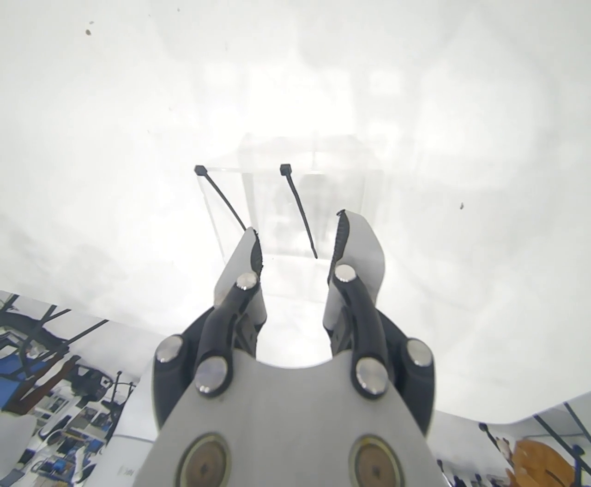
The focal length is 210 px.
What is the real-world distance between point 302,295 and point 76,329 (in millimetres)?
3023

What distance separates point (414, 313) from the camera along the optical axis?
18.7cm

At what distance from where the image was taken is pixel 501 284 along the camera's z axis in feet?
0.494

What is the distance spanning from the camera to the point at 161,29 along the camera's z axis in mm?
103

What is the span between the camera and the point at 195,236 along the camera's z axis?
191mm

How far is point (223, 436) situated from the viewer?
0.155 ft

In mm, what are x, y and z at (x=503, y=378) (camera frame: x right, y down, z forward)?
(197, 152, 208)

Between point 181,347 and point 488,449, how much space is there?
2971 millimetres

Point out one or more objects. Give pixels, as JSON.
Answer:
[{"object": "clear stand", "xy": [323, 152]}]

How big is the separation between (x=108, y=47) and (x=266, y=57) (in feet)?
0.297

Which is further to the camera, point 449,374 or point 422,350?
point 449,374

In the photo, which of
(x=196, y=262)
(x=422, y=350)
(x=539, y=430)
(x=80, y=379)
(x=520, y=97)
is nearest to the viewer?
(x=422, y=350)

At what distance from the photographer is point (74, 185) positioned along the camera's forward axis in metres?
0.182

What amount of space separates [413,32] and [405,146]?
47mm

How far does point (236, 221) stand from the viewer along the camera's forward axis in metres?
0.171

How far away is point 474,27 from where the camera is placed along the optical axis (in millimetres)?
84

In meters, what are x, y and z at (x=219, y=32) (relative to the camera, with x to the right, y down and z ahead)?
(-0.044, -0.096, 0.100)

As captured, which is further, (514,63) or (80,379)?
(80,379)
